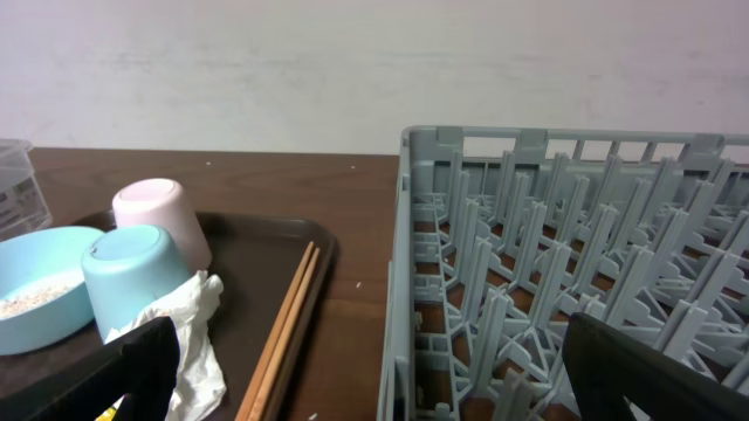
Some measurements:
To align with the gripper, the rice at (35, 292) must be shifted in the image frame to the right.
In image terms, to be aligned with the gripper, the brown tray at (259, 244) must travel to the right.
